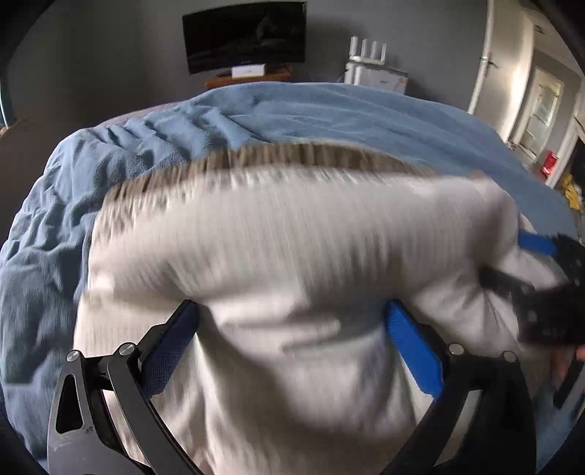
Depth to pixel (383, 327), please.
The range from the camera to pixel (383, 327) is 10.7 cm.

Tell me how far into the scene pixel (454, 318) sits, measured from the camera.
In this image, the depth of pixel (454, 318) is roughly 9.8 cm.

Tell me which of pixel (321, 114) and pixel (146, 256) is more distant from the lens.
In this photo, of pixel (321, 114) and pixel (146, 256), the more distant one is pixel (321, 114).

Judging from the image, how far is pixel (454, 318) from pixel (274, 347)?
Measured in 3D, the distance from pixel (454, 318) to pixel (274, 347) is 10.1 cm.

